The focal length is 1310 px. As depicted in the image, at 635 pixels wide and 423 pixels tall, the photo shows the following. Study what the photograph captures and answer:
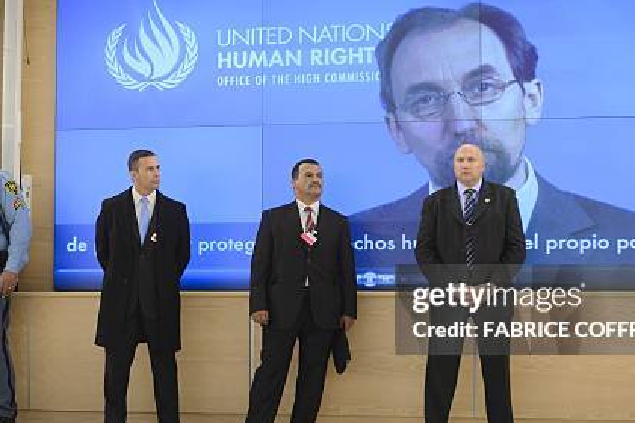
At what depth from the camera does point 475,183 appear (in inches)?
274

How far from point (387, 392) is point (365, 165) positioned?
1.32m

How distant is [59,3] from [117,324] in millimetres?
2149

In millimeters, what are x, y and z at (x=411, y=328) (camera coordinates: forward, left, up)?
(7247, -522, -647)

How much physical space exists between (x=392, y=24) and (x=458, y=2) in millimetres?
406

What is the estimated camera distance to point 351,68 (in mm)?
7690

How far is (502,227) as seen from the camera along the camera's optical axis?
6.84 metres

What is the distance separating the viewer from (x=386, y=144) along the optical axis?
7.61m

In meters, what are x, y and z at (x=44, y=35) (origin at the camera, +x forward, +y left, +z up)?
(8.08, 1.68, 1.09)

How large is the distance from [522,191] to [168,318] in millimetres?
2109

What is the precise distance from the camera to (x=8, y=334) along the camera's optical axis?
7.82 m

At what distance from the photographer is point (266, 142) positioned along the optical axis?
7.74 m

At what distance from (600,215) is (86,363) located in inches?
122

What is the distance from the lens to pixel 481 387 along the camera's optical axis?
7179 millimetres

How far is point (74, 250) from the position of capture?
7.90m

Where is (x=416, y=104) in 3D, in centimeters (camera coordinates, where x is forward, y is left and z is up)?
(758, -57, 62)

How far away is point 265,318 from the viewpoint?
699cm

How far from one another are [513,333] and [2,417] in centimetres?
293
